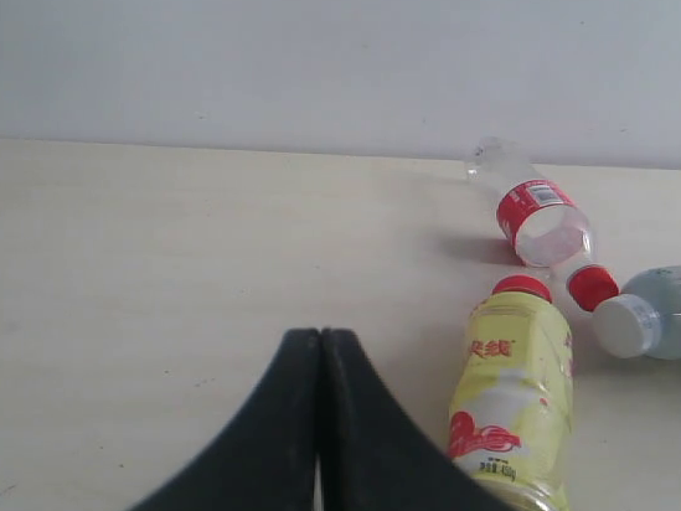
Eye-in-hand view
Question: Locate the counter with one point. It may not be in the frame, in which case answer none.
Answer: (112, 315)

